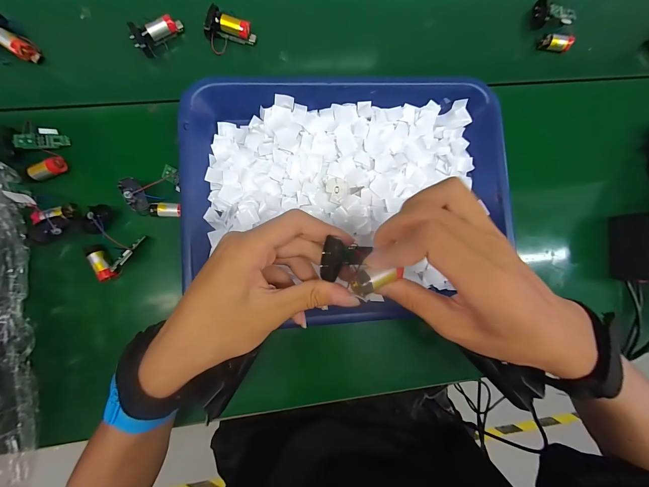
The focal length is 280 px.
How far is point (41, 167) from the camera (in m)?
0.27
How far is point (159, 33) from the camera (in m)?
0.30
